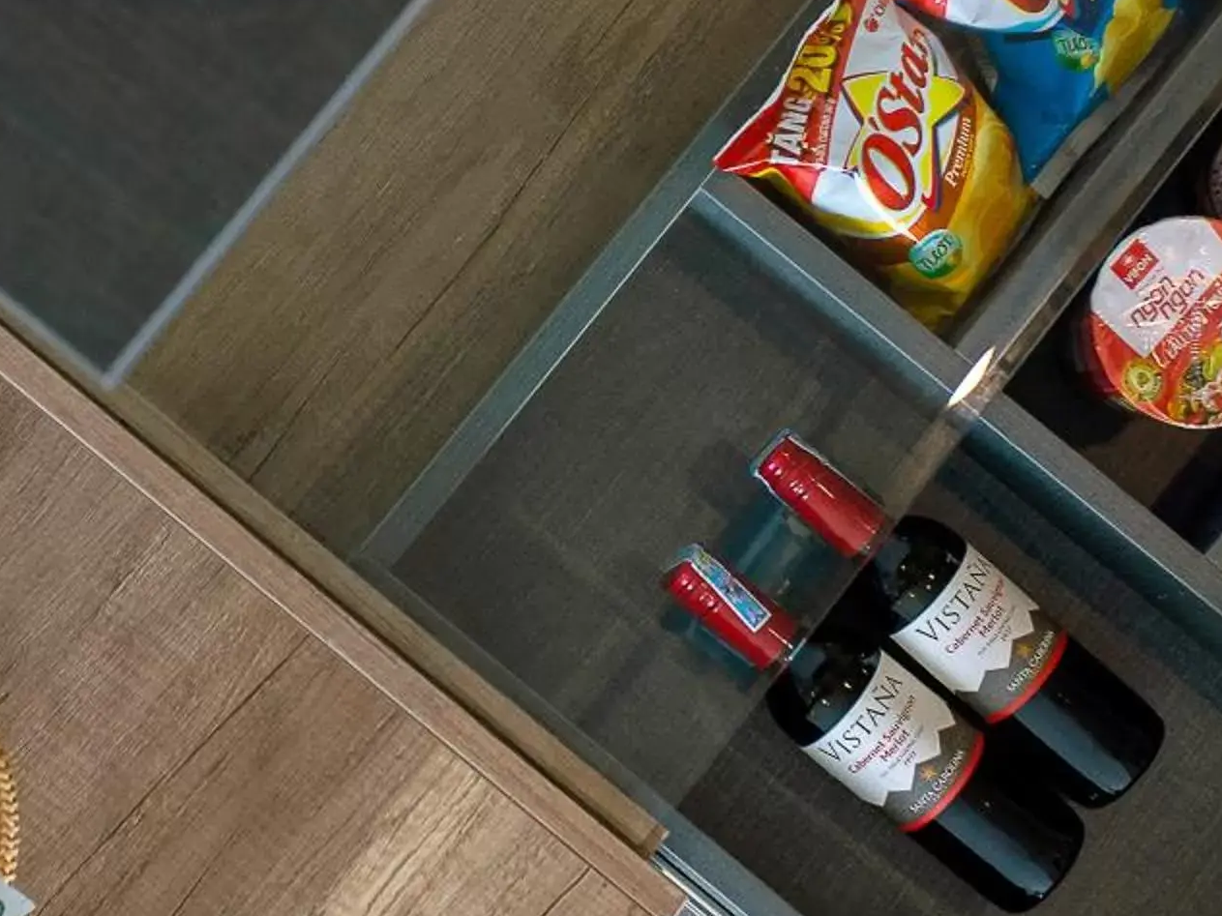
(1) Jaw opening for the wine bottle at (x=894, y=741)? In cm, please. Number only.
Solution: 6.4
(2) Can u tell how long the wine bottle at (x=894, y=741) is
In cm, please. Number only.
Solution: 23.9
